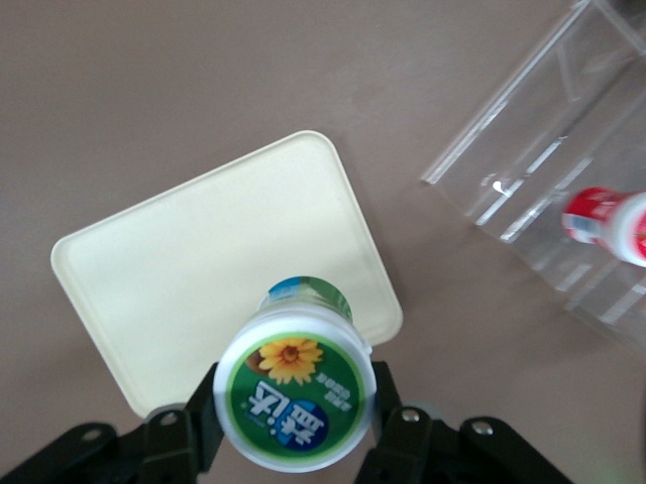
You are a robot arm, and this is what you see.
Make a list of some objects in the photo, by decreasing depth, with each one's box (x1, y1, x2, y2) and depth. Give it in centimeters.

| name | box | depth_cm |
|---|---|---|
| white rectangular tray | [51, 131, 402, 416] | 48.0 |
| clear plastic container | [423, 0, 646, 355] | 41.4 |
| red and white bottle | [562, 187, 646, 267] | 29.0 |

